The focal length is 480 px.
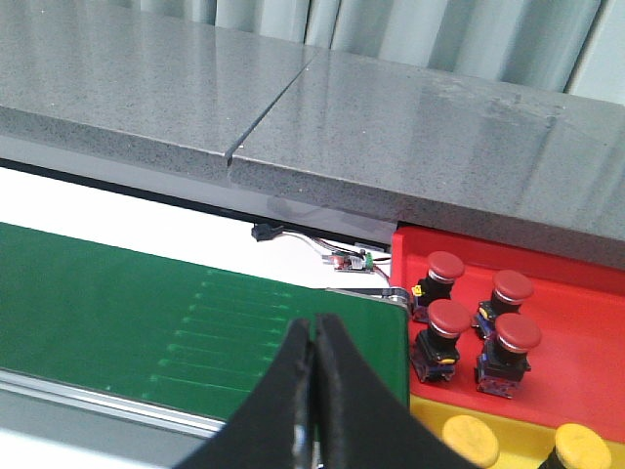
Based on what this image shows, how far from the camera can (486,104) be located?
901 mm

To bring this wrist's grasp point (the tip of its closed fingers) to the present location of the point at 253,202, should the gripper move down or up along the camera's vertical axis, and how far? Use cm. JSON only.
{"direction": "up", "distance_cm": 5.9}

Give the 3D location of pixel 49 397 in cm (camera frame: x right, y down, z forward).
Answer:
(-17.8, 11.9, 33.3)

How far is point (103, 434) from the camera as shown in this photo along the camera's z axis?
377mm

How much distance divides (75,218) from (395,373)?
440 millimetres

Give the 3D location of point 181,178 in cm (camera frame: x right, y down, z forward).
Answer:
(-16.8, -5.9, 62.8)

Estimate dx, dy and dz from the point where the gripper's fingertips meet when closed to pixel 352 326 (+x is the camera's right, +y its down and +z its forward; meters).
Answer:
(0.033, 0.055, 0.289)

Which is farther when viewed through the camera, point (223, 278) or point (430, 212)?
point (430, 212)

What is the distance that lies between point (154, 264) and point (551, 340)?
1.357 feet

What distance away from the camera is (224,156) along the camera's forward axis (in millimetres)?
582

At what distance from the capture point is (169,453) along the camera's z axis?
0.368m

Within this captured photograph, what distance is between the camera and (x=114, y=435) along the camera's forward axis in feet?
1.236

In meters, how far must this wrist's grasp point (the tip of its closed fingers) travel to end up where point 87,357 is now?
0.289

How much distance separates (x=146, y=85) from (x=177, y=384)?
0.536 metres

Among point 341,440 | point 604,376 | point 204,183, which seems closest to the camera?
point 341,440

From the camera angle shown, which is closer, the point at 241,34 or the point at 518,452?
the point at 518,452

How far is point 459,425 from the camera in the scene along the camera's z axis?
0.333m

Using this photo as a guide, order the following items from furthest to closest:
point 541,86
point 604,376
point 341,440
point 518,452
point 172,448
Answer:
point 541,86 → point 604,376 → point 518,452 → point 172,448 → point 341,440

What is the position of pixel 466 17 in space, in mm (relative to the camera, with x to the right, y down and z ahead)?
(350, -460, 1082)

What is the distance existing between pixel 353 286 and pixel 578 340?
9.70 inches

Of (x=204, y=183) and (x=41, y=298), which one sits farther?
(x=204, y=183)

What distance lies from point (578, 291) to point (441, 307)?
261 mm

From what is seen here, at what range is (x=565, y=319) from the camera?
0.546m

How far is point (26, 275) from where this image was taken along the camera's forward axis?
40.8 cm

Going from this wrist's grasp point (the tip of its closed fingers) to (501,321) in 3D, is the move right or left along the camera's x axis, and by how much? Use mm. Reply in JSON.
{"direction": "right", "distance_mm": 165}

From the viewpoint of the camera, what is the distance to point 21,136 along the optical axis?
2.075ft

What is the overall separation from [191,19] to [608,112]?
0.933 m
